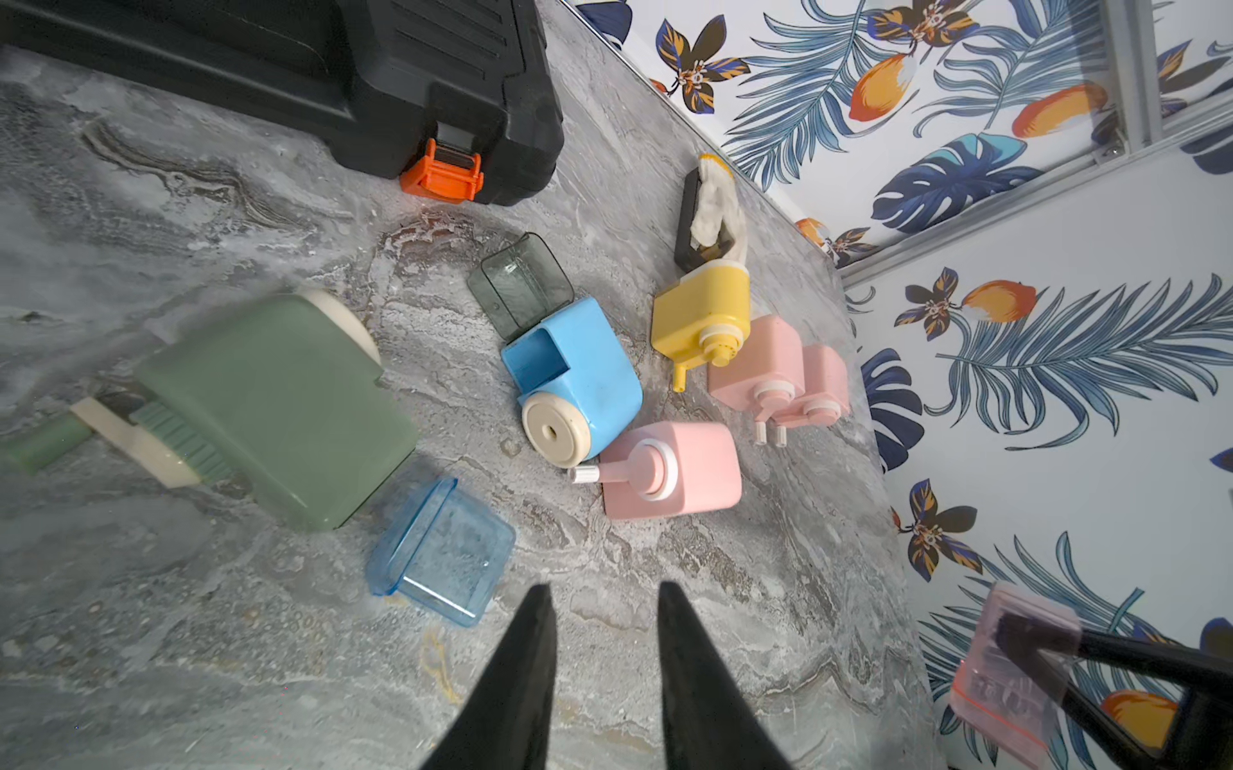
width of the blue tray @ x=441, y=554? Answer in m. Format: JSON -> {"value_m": 0.060}
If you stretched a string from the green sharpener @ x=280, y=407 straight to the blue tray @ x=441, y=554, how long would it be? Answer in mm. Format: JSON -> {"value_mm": 94}
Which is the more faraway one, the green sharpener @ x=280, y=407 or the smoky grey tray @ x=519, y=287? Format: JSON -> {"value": "smoky grey tray"}
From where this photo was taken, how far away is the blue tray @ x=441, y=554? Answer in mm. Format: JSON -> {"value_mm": 205}
